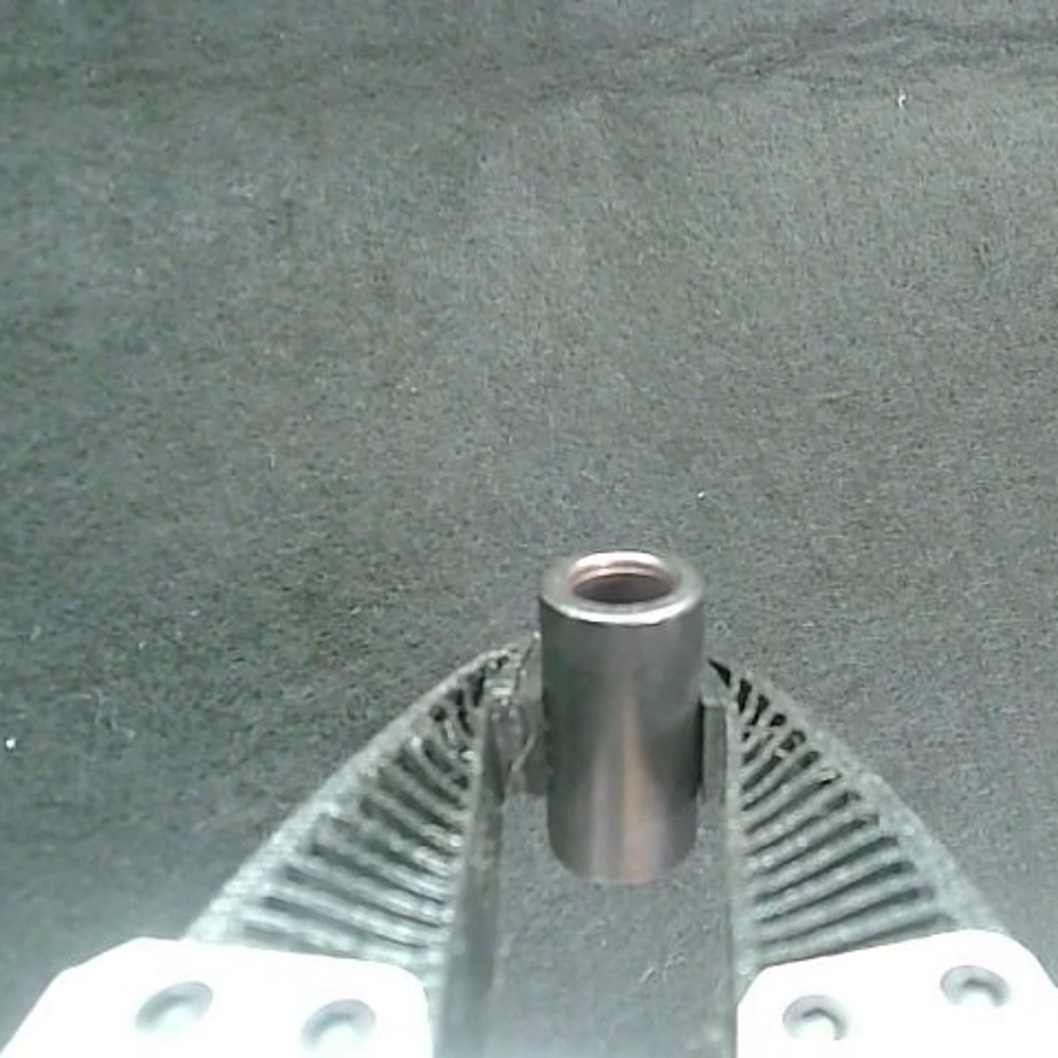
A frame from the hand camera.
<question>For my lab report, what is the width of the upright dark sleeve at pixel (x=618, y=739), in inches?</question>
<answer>0.8 in</answer>
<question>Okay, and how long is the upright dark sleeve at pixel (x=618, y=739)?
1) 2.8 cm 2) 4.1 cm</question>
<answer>2</answer>
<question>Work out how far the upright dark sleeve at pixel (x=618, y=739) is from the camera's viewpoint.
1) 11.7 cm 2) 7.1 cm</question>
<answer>1</answer>
